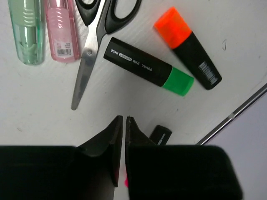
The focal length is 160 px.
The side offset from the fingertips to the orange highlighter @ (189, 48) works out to 7 centimetres right.
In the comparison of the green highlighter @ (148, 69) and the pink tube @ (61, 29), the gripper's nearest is the green highlighter.
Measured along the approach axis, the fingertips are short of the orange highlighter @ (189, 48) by 7 centimetres.
